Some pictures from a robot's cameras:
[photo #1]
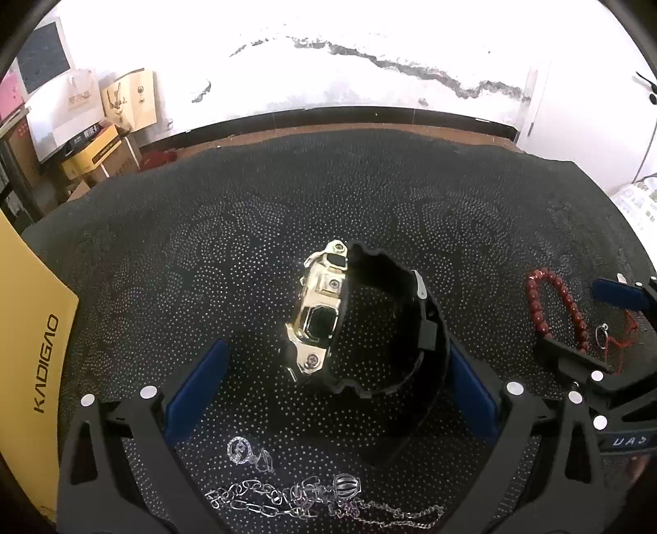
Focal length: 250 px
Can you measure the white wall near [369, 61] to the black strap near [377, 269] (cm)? 137.5 cm
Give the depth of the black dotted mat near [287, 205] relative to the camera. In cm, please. 17.2 cm
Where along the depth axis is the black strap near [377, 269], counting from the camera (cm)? 10.9 cm
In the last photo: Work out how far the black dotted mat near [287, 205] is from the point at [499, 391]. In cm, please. 16.3 cm
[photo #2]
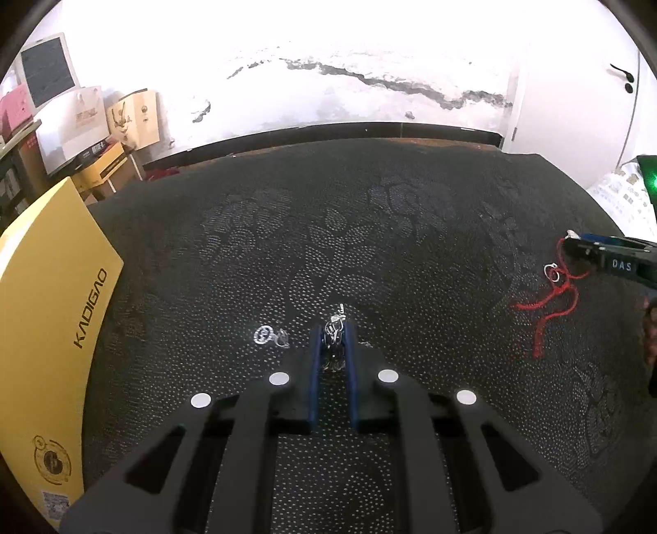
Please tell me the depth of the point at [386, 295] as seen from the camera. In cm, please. 16.3 cm
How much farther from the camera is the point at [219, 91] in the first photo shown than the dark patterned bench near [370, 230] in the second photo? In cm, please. 80.4 cm
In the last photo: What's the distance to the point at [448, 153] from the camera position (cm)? 30.6 cm
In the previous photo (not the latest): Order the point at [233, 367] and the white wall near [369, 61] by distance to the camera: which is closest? the point at [233, 367]
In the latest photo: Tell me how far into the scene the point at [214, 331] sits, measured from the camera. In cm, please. 14.9 cm
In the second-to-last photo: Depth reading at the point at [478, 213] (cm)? 16.6 cm
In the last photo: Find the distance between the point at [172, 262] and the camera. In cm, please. 19.0 cm
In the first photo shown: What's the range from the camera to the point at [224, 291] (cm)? 13.2 cm
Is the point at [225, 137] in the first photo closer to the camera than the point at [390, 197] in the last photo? no
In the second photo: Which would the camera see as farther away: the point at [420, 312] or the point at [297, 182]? the point at [297, 182]
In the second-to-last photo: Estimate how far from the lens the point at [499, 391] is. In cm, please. 6.3 cm
